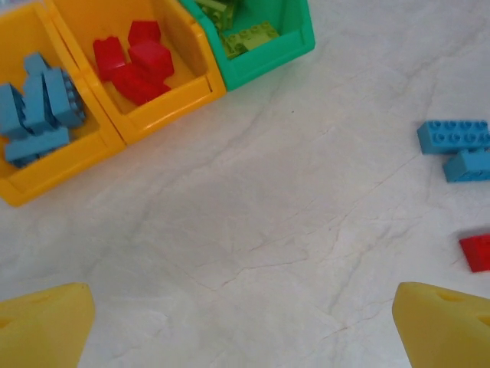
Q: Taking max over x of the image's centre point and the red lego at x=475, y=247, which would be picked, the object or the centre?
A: The object.
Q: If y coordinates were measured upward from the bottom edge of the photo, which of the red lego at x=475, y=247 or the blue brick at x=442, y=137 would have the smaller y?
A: The red lego.
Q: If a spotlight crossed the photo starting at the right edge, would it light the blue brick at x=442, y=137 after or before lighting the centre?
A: Before.
